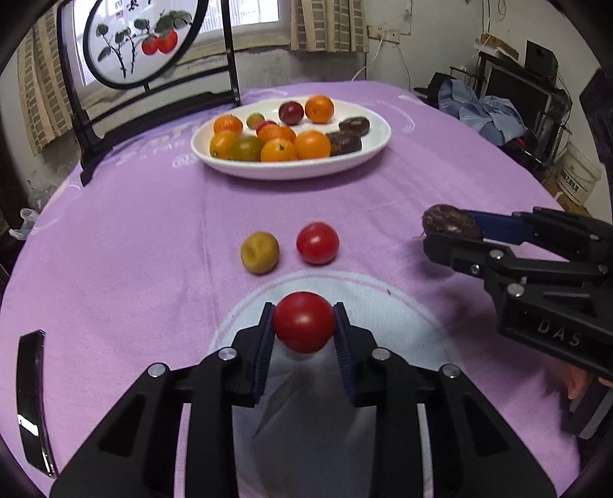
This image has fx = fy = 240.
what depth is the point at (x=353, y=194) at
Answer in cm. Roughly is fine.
The distance between the lens and the point at (x=353, y=194) is 22 centimeters.

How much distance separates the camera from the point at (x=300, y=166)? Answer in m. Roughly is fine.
The depth of the point at (x=300, y=166) is 0.19 meters.

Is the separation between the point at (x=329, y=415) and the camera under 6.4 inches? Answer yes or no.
yes

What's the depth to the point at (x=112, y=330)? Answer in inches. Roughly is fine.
The depth of the point at (x=112, y=330) is 5 inches.

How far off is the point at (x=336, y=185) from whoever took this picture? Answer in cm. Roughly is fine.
Seen from the camera, the point at (x=336, y=185) lies at a depth of 22 centimeters.

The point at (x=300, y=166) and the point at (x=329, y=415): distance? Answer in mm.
Measured point to point, the point at (x=300, y=166) and the point at (x=329, y=415) are 182 millimeters apart.

